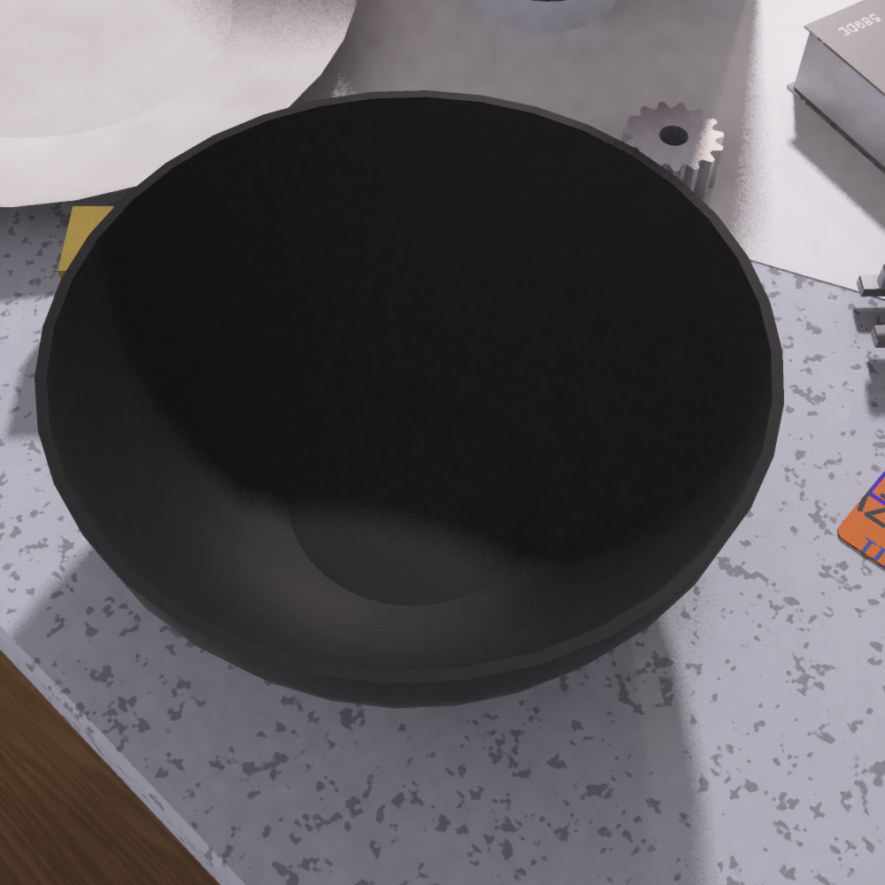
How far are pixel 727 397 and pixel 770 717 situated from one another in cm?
8.9

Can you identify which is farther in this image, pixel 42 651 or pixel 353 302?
pixel 353 302

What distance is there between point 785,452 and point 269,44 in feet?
0.83

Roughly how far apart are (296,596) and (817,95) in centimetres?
28.4

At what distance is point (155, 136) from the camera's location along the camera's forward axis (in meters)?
0.47

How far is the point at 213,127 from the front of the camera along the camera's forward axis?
46.5 centimetres

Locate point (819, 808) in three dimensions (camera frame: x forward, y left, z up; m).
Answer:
(0.343, -0.100, -0.097)

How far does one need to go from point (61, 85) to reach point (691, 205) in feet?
0.87

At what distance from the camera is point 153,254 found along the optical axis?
1.225ft

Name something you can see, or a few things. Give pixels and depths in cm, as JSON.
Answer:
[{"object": "gear", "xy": [678, 143], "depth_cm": 47.0}]

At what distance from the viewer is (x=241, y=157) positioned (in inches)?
14.97

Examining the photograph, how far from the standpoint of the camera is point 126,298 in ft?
1.21

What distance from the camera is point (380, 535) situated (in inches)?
15.13

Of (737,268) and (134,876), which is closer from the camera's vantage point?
(737,268)

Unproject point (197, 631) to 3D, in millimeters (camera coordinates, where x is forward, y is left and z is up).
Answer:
(284, 54, -42)

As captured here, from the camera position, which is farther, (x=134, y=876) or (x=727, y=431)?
(x=134, y=876)

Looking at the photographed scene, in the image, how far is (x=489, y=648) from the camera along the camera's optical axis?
35.2cm

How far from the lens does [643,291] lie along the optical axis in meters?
0.39
